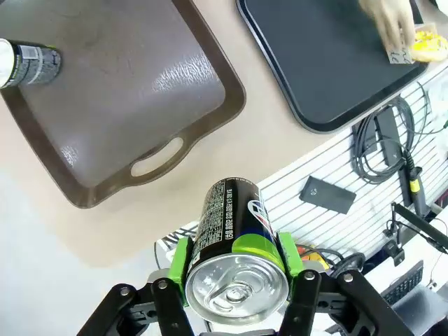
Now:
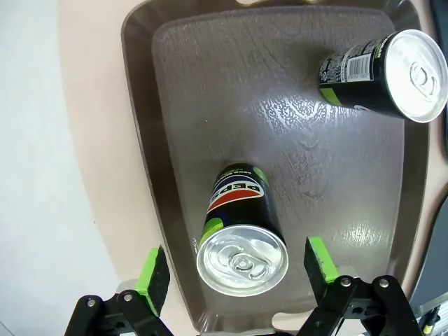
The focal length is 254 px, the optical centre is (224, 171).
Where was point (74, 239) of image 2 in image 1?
out of view
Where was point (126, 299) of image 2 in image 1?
on the gripper
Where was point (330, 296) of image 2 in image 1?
on the gripper
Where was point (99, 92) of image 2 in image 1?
out of view
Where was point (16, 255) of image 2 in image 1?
out of view
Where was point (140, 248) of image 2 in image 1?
[18, 149]
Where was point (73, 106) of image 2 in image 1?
out of view
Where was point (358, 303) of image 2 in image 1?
on the gripper
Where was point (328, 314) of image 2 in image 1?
on the gripper
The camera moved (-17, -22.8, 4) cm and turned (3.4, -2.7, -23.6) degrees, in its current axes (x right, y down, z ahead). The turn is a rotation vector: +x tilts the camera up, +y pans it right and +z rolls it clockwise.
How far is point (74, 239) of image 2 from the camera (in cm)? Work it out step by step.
Match in image 1: out of view, so can't triangulate
Depth by eye: about 28.3 cm
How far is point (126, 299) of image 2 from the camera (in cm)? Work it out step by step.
Match in image 1: it moves with the camera, so can't triangulate
Depth by eye: about 9.0 cm
